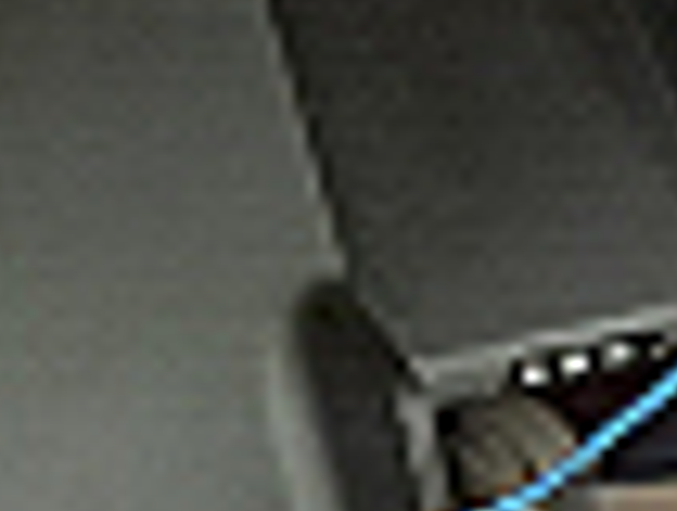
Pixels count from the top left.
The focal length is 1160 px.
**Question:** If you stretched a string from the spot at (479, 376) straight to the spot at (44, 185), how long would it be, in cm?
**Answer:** 18.7 centimeters

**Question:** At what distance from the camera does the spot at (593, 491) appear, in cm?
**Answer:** 36.3 centimeters

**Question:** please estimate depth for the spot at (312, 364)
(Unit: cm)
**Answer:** 42.6 centimeters

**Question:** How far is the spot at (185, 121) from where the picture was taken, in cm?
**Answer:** 44.8 centimeters

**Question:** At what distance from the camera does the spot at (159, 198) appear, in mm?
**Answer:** 437 millimeters

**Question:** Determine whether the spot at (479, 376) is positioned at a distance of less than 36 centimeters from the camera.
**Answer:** No

